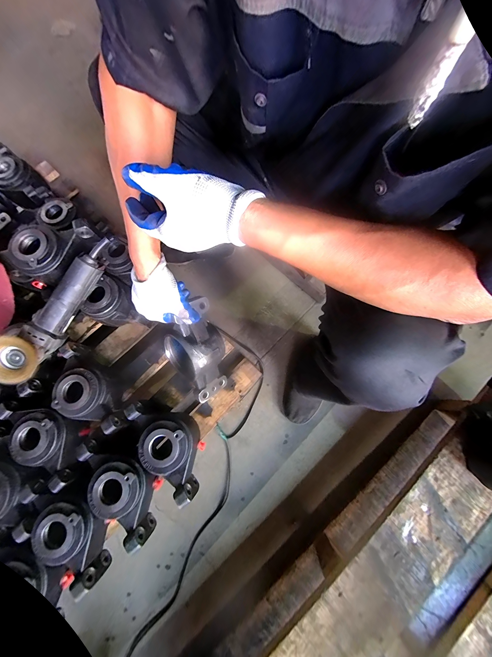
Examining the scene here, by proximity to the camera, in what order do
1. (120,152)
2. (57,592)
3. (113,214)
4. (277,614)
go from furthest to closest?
(113,214) > (277,614) > (57,592) > (120,152)

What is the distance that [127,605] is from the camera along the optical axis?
22.23 inches

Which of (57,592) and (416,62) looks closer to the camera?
(416,62)

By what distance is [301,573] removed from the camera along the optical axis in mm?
558

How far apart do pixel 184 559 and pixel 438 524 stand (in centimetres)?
60.2

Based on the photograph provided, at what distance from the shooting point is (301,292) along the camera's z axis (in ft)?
2.45

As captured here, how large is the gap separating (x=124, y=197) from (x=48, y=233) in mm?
283

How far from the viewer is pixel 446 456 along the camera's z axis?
511 millimetres

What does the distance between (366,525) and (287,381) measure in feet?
1.29

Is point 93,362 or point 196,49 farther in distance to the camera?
point 93,362

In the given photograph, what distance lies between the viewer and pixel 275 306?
2.406 ft

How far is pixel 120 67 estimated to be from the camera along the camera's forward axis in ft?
0.83

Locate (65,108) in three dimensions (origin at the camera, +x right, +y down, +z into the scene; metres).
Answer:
(-0.800, -0.972, 1.023)

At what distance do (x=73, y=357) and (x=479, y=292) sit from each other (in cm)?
67.7

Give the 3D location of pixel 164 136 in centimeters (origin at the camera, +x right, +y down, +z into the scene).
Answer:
(-11.2, -26.7, 32.0)

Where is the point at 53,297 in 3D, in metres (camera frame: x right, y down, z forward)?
(-0.405, -0.065, 0.484)

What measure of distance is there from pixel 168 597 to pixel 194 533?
0.14 meters

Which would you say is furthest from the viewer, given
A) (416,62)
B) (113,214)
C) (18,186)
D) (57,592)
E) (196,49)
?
(113,214)

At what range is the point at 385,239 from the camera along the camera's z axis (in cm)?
19.7

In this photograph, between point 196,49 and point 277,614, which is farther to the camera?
point 277,614

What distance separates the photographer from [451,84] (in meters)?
0.12

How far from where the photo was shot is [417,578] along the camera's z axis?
0.47m

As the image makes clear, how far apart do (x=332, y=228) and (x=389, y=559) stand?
2.188 ft
